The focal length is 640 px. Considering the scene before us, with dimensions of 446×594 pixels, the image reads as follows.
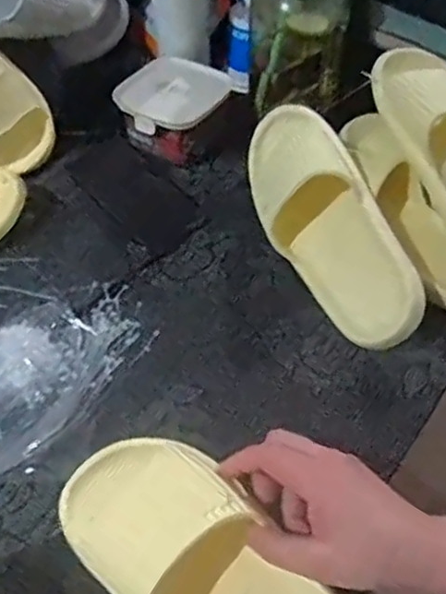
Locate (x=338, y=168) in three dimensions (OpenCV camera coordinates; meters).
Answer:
(0.109, -0.122, 0.595)

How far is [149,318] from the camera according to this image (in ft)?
1.945

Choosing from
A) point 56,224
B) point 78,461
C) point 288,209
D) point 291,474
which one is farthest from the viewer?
point 56,224

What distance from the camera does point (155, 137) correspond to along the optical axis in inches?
27.20

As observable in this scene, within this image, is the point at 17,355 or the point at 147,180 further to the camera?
the point at 147,180

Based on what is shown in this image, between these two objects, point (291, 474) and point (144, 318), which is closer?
point (291, 474)

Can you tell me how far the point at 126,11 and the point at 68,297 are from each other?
41.0 centimetres

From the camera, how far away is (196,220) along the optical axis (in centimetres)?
66.9

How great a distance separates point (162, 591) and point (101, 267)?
31.6 centimetres

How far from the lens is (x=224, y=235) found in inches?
25.91

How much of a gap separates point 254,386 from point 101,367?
0.430 ft

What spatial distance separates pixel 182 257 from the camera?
0.641 metres

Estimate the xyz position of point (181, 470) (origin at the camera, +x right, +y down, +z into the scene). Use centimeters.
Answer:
(-2.8, 12.0, 46.0)

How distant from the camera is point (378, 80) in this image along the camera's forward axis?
2.090 ft

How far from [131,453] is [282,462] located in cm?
11.7

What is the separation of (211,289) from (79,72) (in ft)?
1.245

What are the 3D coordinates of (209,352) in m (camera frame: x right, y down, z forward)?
(-0.012, 0.049, 0.573)

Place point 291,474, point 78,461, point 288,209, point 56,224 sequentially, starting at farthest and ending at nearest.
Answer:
point 56,224 > point 288,209 > point 78,461 > point 291,474

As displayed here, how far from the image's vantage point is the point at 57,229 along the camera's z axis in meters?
0.667

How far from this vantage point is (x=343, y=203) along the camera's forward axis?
0.566m

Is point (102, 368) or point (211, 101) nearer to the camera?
point (102, 368)

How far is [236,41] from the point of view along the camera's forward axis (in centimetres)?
76.0

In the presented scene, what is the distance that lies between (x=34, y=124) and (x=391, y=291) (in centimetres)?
42.0
